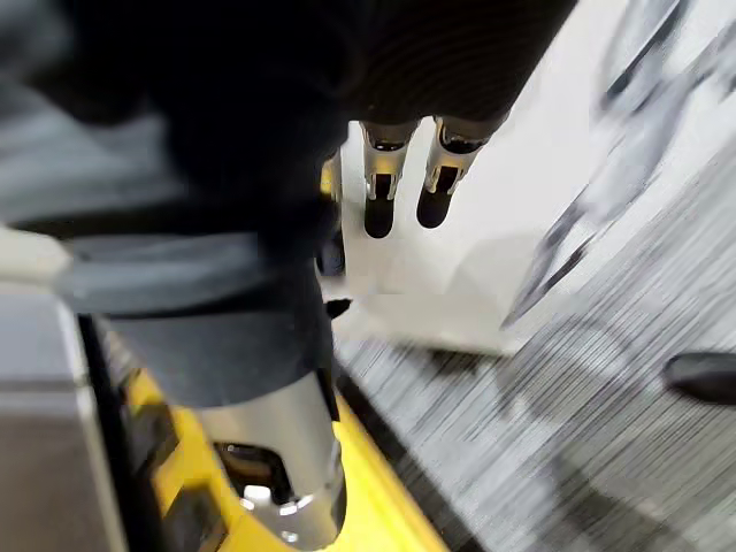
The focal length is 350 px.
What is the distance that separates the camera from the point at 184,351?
0.06m

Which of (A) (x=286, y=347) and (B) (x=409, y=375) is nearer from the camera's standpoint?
(A) (x=286, y=347)

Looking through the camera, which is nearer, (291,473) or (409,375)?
(291,473)

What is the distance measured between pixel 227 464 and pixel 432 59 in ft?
0.30

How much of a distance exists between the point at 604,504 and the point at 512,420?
14.6 cm

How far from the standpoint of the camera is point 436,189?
145 mm

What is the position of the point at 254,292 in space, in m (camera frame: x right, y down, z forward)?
(-0.017, 0.000, 0.058)

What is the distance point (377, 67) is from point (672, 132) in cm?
27.3

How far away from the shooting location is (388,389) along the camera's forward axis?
63.6 centimetres

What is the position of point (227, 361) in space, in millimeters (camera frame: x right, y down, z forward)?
(-23, 13, 62)

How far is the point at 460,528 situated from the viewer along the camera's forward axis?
1.781ft

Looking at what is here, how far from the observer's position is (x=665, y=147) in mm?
237

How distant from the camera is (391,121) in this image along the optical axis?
8.1 centimetres

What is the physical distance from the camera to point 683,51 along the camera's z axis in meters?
0.17

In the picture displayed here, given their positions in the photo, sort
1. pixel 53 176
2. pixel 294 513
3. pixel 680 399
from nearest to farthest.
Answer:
pixel 53 176
pixel 294 513
pixel 680 399

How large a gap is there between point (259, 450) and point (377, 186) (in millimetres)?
113

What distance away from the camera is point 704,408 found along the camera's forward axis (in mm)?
415

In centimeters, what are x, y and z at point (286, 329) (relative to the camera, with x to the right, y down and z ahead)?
(-1.3, 0.7, 6.4)

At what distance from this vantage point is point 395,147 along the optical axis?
0.12 m

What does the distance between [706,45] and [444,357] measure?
1.567 ft

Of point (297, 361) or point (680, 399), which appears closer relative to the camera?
point (297, 361)

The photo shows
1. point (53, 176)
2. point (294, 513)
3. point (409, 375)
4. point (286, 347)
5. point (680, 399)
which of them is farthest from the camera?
point (409, 375)

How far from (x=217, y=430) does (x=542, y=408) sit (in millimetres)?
540
